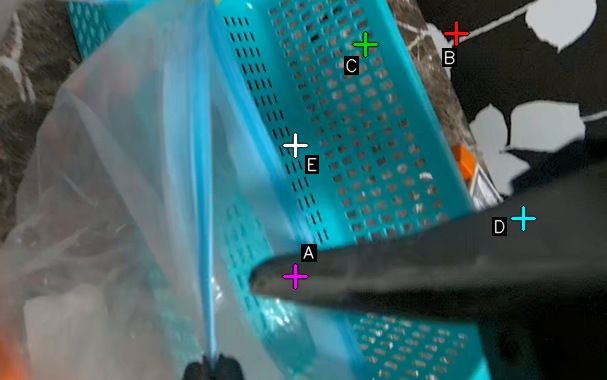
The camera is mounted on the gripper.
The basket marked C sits 37 cm from the camera.
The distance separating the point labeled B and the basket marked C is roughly 47 cm.
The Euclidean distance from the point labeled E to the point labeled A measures 31 cm.
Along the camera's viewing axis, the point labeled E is 40 cm out.
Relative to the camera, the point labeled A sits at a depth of 10 cm.
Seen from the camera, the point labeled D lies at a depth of 10 cm.
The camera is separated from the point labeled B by 77 cm.
